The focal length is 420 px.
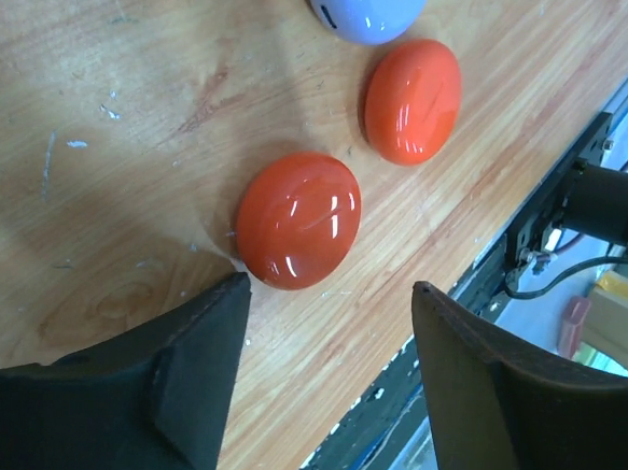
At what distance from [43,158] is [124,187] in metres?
0.020

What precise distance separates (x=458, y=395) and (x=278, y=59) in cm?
10.6

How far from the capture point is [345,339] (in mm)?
219

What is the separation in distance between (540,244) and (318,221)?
12.86 inches

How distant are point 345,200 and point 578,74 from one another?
295 mm

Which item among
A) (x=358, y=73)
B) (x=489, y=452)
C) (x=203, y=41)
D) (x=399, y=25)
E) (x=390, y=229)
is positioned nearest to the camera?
(x=489, y=452)

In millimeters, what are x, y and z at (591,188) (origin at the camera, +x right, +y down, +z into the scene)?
(241, -40, 354)

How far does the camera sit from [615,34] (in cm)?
35.4

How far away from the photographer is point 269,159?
0.464 feet

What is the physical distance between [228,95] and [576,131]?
0.373 metres

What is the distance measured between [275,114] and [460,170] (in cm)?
14.3

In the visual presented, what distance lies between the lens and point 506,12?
0.213 metres

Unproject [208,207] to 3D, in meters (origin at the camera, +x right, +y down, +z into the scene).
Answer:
(-0.033, -0.009, 0.132)

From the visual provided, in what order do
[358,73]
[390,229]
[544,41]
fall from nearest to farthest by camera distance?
[358,73]
[390,229]
[544,41]

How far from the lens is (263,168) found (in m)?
0.141

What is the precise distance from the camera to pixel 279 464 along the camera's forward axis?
0.219m

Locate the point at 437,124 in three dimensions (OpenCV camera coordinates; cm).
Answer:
(5.0, -4.4, 16.6)

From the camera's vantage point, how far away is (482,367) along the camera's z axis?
0.076 metres

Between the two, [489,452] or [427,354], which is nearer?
[489,452]

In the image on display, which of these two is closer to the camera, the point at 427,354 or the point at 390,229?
the point at 427,354

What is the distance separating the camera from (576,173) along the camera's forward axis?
364mm

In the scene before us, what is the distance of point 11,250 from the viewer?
99 millimetres

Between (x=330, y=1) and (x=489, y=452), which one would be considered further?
(x=330, y=1)
